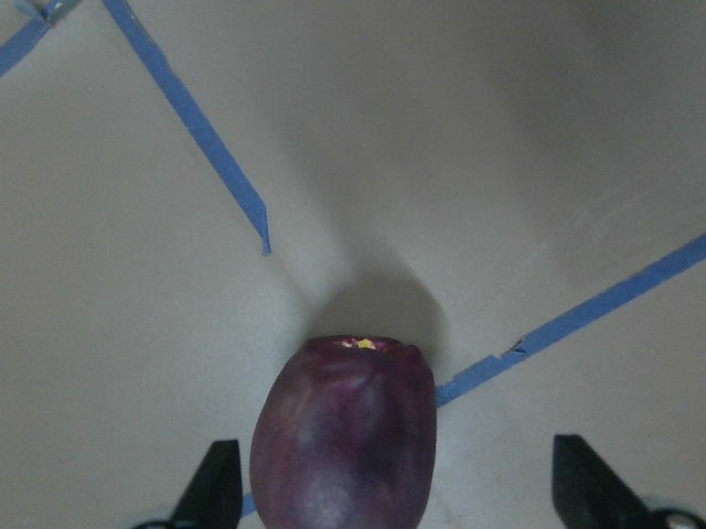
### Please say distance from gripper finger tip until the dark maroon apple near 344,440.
0.035 metres

